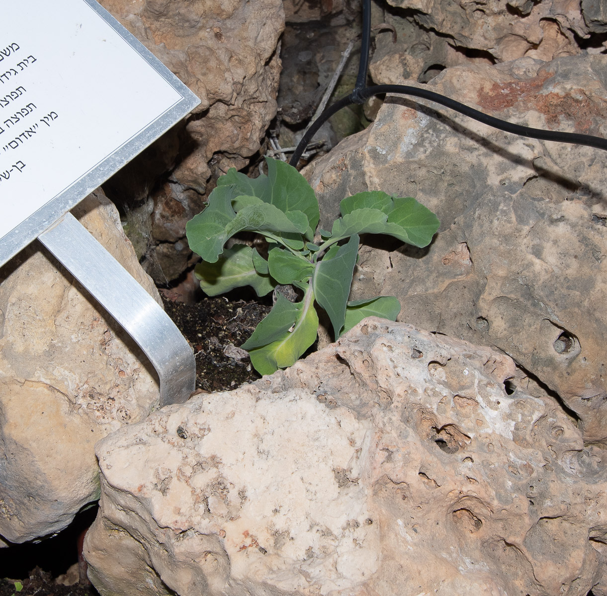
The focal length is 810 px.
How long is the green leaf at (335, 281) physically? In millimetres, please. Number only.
67
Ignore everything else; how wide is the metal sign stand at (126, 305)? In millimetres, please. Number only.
23
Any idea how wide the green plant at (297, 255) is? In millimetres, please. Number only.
153
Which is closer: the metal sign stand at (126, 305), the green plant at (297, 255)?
metal sign stand
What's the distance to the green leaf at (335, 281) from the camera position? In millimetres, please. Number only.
512
